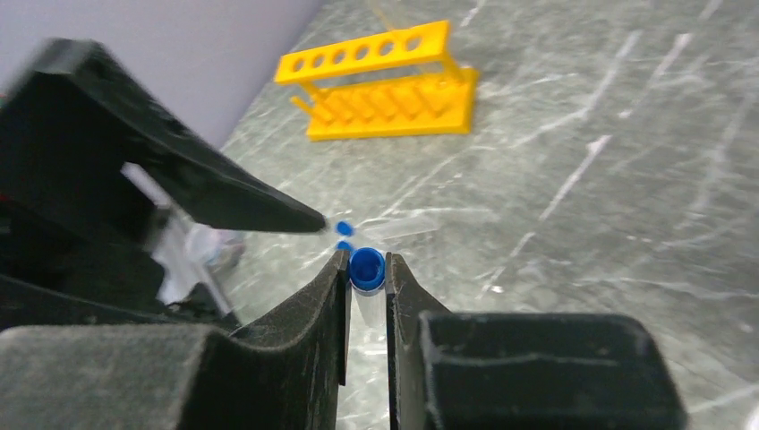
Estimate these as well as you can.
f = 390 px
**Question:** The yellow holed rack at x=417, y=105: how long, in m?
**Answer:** My estimate is 0.225 m.

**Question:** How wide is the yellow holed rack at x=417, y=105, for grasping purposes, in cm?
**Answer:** I'd say 11.6 cm.

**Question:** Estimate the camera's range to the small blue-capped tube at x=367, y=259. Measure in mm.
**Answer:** The small blue-capped tube at x=367, y=259 sits about 135 mm away.

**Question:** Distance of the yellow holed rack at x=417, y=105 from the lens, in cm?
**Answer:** Depth: 46.1 cm.

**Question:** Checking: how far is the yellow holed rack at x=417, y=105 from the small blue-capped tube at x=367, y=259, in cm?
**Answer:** approx 35.8 cm

